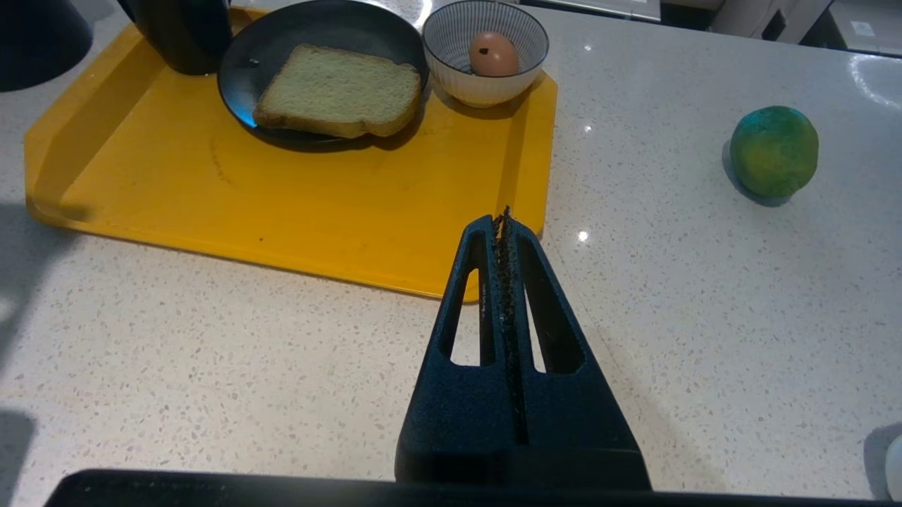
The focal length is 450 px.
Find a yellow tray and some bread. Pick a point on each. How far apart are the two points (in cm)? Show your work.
Yellow tray: pixel (151, 173), depth ≈ 38.9 cm
Bread: pixel (342, 94), depth ≈ 40.0 cm
Offset in the image plane ≈ 17.9 cm
Depth offset = 40.0 - 38.9 = 1.1 cm
Total distance = sqrt(offset in the image plane^2 + depth offset^2) = sqrt(17.9^2 + 1.1^2) = 17.9 cm
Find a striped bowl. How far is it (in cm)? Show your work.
Location: (468, 23)
Edges: (430, 68), (544, 30)
Size in pixels = sqrt((544 - 430)^2 + (68 - 30)^2) = 120 px
Actual size ≈ 11.2 cm
Distance = focal length * actual size / size in pixels = 450 * 11.2 / 120 = 42.0 cm
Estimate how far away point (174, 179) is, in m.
0.387
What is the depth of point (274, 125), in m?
0.397
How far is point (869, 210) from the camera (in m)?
0.408
